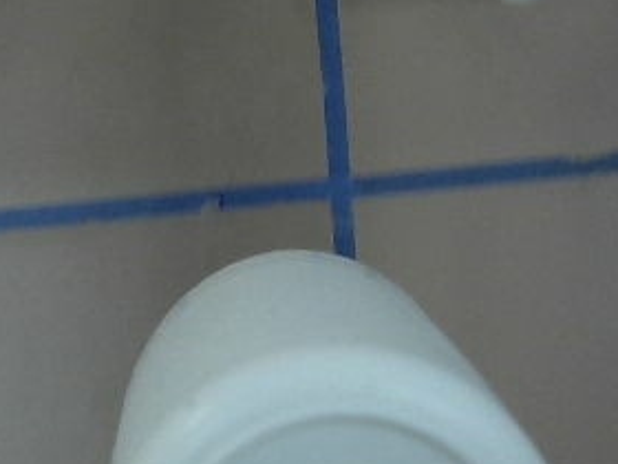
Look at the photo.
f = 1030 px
- How far does the camera sit from the point at [160, 416]? Give it in cm.
- 13.9 centimeters
- hey which is further back, the point at [466, 372] or the point at [493, 294]
- the point at [493, 294]
- What's the z-distance of the point at [190, 202] from the camera? Give it in cm.
- 47.1 centimeters
